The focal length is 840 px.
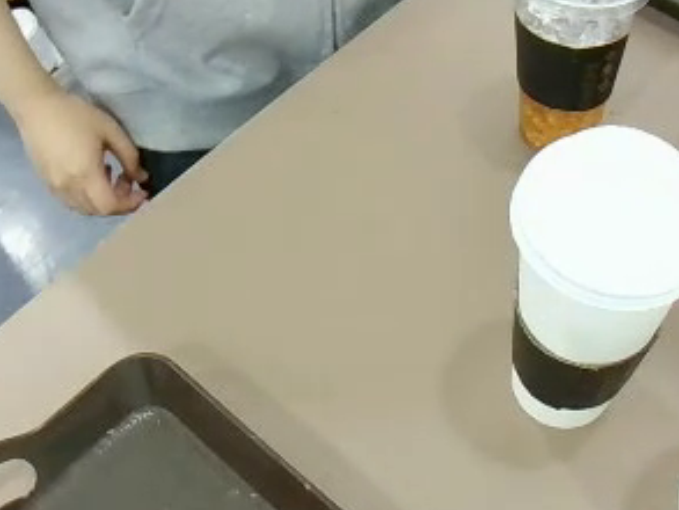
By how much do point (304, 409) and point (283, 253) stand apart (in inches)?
4.44

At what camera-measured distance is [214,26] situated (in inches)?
24.70

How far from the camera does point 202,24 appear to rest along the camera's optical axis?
2.038 feet

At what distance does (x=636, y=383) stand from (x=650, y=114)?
22.4 cm

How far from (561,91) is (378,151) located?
14.0cm

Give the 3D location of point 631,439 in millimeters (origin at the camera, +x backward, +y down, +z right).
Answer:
(-456, 103, 169)

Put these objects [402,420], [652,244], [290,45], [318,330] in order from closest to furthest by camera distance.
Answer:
[652,244] < [402,420] < [318,330] < [290,45]

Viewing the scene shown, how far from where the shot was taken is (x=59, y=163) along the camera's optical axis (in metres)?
0.646

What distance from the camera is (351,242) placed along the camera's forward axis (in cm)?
54.8

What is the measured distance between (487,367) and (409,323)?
56 mm

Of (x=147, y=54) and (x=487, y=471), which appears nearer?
(x=487, y=471)

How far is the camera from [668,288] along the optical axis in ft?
1.077

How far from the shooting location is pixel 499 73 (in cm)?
63.1

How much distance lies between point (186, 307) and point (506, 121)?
0.265 metres

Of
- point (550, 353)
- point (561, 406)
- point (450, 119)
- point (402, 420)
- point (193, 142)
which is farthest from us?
point (193, 142)

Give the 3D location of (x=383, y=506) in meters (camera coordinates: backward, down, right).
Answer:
(-0.445, 0.137, 0.026)

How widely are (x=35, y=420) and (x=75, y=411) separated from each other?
44mm

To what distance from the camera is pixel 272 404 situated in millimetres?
485

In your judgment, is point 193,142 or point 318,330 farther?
point 193,142

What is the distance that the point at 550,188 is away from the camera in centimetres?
35.3

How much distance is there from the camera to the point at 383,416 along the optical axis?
47.6cm

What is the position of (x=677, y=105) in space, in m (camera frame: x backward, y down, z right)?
(-0.602, -0.115, 0.259)

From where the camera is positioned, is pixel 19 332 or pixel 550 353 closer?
pixel 550 353
